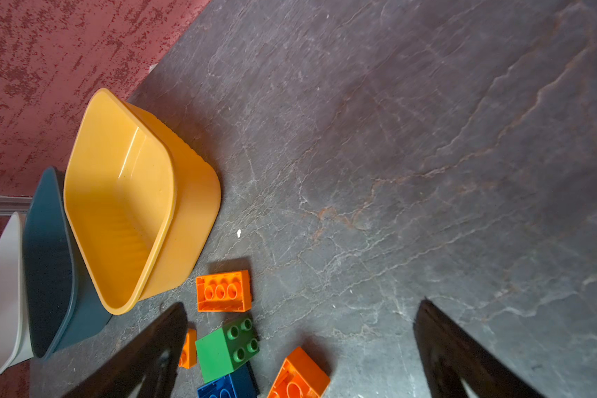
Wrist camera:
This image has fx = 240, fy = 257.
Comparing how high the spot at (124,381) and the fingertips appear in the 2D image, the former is lower.
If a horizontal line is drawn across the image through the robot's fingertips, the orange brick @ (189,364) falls below it.
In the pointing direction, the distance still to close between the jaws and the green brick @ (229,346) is 2.1 inches.
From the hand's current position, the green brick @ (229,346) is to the left.
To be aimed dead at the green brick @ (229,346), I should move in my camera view down.
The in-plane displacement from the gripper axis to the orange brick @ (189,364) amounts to 4.3 inches to the left and 7.0 inches down.
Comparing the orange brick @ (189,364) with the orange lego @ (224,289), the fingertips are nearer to the orange lego.
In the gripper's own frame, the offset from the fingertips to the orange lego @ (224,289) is 2.7 inches to the left, 3.8 inches down and 3.8 inches forward.
